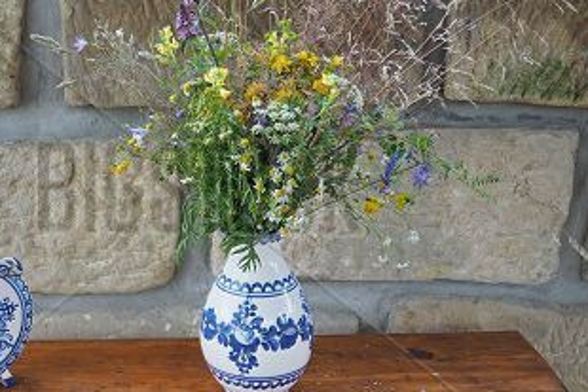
How far from the spot at pixel column 442, row 351 is the bouquet of wildflower at column 272, row 112? I need it in metres. Number only.
=> 0.48
How far from the spot at pixel column 514, row 285 is the spot at pixel column 33, row 362? I need it in metres. Number only.
=> 0.63
Say whether the bouquet of wildflower is located less than 1 meter from the camera that shot this.
=> No
From the camera, how far is the spot at pixel column 514, row 285? I need it in metres. Number only.
=> 2.10
What's the camera's distance to the spot at pixel column 33, row 362? I need it in metres. Number only.
=> 1.99
